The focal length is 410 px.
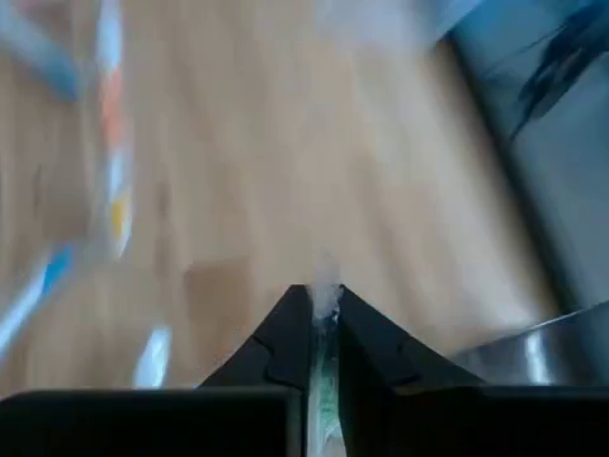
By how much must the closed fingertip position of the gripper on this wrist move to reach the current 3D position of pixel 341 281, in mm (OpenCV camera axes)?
(19, 16, 157)

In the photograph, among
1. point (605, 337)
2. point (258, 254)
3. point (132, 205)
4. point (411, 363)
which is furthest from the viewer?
point (605, 337)

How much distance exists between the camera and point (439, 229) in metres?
0.316

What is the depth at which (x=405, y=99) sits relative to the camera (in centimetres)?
35.9

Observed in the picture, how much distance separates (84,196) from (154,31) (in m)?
0.137

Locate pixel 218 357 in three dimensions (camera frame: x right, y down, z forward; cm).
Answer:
(-4.6, 6.9, 21.8)

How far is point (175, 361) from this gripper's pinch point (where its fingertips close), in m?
0.132

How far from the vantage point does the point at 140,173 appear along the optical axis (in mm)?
239

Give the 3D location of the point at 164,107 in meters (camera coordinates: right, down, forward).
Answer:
(-0.092, -0.079, 0.262)

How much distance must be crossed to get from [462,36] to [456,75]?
4.2 centimetres

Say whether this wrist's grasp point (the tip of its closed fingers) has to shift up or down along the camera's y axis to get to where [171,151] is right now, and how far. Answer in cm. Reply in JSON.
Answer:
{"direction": "up", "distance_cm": 6.6}

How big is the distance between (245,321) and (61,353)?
3.67 inches

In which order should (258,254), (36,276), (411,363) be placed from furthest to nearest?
(258,254)
(36,276)
(411,363)

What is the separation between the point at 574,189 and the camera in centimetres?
187.1

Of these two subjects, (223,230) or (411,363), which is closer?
(411,363)

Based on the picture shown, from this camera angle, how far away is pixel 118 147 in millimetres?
239

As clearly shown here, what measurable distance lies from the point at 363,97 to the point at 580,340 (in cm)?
23.9

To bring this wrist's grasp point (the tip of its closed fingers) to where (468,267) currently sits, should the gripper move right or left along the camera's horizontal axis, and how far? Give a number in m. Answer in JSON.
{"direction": "right", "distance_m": 0.118}

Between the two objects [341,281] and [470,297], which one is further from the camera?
[470,297]

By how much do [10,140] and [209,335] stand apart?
0.154 metres

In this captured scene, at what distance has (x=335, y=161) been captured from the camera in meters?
0.302

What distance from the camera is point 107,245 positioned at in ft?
0.708

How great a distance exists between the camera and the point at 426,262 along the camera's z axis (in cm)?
30.0

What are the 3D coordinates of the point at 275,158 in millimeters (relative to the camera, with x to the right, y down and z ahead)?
(-20, -49, 283)

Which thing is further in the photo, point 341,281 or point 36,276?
point 341,281

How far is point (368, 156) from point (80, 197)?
20.2cm

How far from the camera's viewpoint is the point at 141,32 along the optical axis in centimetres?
27.7
